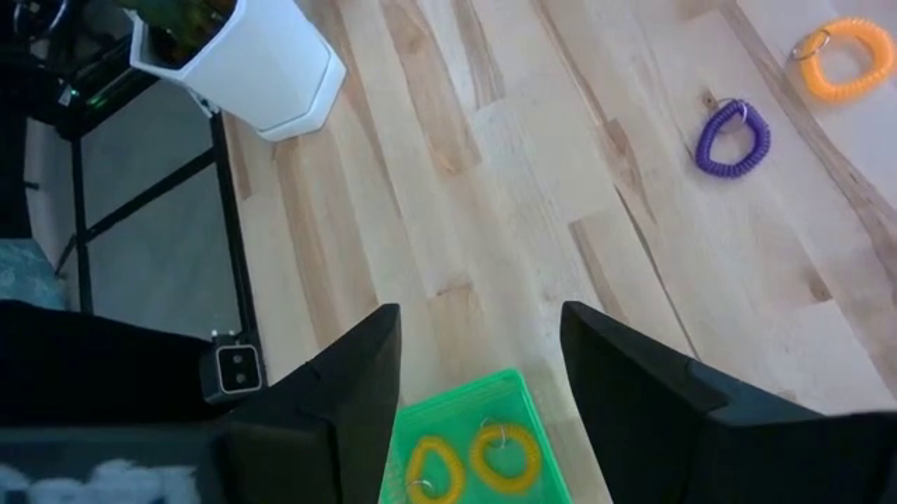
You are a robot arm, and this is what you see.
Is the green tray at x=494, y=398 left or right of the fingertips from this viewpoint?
right
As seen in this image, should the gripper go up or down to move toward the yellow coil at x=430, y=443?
down
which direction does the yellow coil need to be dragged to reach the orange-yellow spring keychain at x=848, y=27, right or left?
right
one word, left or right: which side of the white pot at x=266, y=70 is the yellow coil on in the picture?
right
